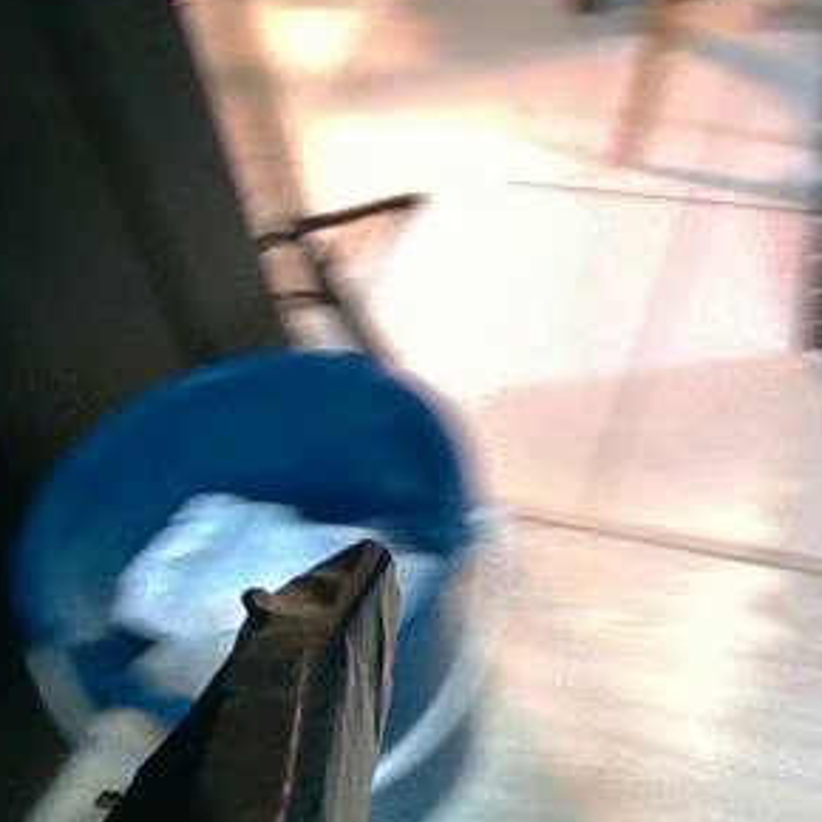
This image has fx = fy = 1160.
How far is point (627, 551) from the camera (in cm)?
101.3
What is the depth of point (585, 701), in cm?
91.9
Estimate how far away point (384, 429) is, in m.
0.84
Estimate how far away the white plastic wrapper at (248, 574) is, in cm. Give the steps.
Actual span ≈ 19.1 cm
Edges: (122, 627), (364, 527)
Apparent span = √((364 - 122)² + (627 - 527)²) = 262 px
Depth = focal length · actual span / apparent span = 1160 · 19.1 / 262 = 84.6 cm
